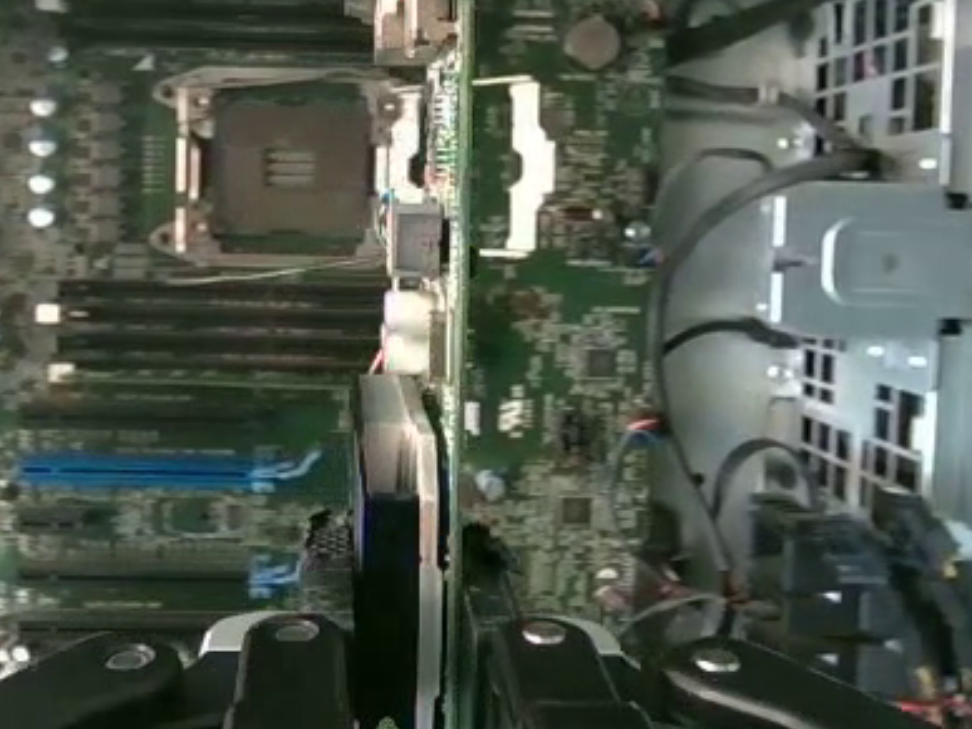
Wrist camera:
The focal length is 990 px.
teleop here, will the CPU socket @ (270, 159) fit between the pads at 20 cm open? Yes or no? Yes.
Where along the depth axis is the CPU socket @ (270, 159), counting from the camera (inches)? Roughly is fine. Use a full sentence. The CPU socket @ (270, 159) sits 15 in from the camera.
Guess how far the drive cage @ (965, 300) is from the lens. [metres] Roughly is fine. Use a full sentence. The camera is separated from the drive cage @ (965, 300) by 0.31 m.
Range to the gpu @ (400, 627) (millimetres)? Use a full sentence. Seen from the camera, the gpu @ (400, 627) lies at a depth of 131 mm.
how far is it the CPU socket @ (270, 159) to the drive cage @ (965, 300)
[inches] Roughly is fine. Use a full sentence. Taking depth into account, the CPU socket @ (270, 159) and the drive cage @ (965, 300) are 9 in apart.
